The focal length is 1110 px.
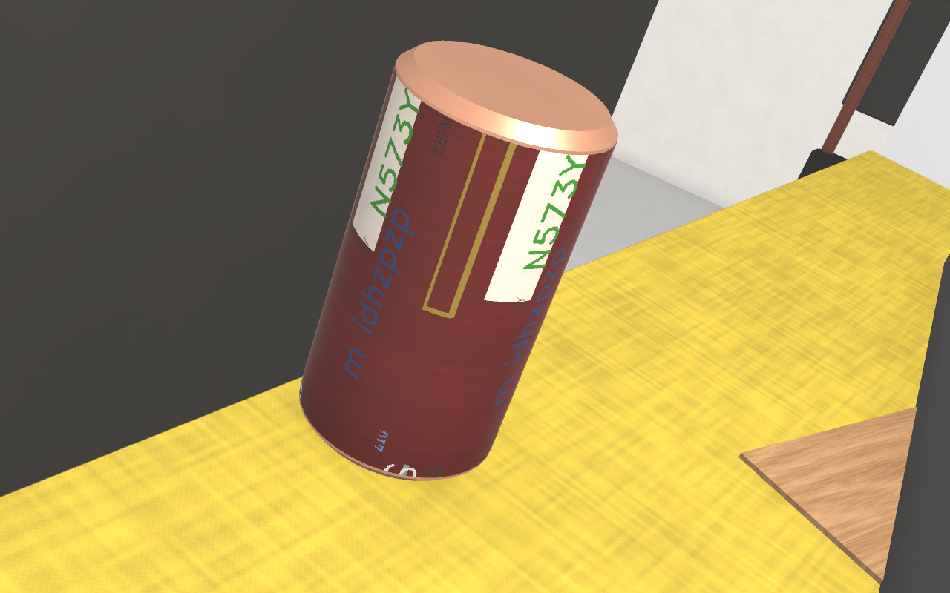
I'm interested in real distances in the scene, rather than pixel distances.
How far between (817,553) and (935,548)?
0.192 ft

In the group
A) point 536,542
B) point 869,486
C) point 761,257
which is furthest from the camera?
point 761,257

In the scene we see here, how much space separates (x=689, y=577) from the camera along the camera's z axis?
34.8cm

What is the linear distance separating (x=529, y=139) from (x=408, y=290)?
56 mm

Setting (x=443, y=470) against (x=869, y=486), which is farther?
(x=869, y=486)

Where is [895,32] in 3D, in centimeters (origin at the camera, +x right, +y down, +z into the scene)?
(89.4, -56.1, 237.0)

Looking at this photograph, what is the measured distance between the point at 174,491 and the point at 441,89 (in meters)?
0.133

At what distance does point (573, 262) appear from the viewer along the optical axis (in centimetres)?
269.9

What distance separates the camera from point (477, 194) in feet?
0.963

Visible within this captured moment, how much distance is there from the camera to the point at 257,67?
61.2 centimetres

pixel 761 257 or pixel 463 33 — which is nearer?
pixel 761 257

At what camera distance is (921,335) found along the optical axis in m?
0.579

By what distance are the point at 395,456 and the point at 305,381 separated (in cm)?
4.0

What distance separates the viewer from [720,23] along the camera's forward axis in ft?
10.459

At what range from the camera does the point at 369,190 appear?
31.4 centimetres

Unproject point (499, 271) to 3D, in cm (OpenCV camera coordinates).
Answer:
(0.7, -0.7, 30.6)

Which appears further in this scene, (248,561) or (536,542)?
(536,542)

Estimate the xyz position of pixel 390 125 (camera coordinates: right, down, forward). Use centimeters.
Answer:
(-2.3, -4.7, 30.4)

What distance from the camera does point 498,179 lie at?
0.291 meters

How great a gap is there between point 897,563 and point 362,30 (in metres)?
0.440

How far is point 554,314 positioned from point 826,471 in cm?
12.5

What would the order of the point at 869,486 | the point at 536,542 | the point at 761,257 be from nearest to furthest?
the point at 536,542 → the point at 869,486 → the point at 761,257

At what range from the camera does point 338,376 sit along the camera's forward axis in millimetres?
333
